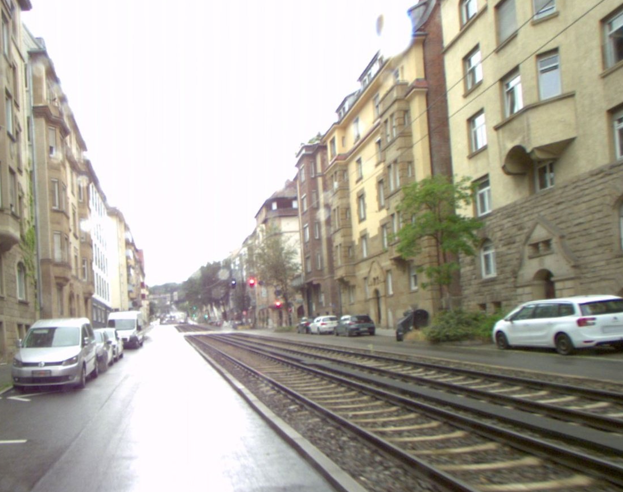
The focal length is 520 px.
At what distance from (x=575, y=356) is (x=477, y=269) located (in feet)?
44.4

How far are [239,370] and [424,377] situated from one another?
18.9 ft

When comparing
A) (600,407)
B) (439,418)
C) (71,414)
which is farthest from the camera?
(600,407)

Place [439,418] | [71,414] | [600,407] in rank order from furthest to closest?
[600,407] → [71,414] → [439,418]

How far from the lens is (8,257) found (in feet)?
64.9

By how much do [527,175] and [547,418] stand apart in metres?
20.5

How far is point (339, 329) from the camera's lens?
122 feet

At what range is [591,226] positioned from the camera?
23556mm

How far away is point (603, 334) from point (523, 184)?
1205 cm

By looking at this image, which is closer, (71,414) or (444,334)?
(71,414)

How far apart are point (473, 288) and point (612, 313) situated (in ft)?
46.5

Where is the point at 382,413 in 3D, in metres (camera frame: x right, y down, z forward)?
(1.12, 2.89, 9.22)

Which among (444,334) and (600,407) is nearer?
(600,407)

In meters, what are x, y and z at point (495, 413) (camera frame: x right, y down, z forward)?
(2.56, 2.51, 8.34)

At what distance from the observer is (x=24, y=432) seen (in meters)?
7.23

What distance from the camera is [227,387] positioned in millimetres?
12318

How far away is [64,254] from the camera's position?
29685 millimetres

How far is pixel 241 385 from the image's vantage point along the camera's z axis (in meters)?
12.4

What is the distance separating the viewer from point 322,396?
36.5 ft

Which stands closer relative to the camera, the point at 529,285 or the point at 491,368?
the point at 491,368

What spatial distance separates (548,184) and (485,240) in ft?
14.8

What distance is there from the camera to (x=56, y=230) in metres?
29.4

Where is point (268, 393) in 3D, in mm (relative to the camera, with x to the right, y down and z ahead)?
(-997, 3286, 11407)
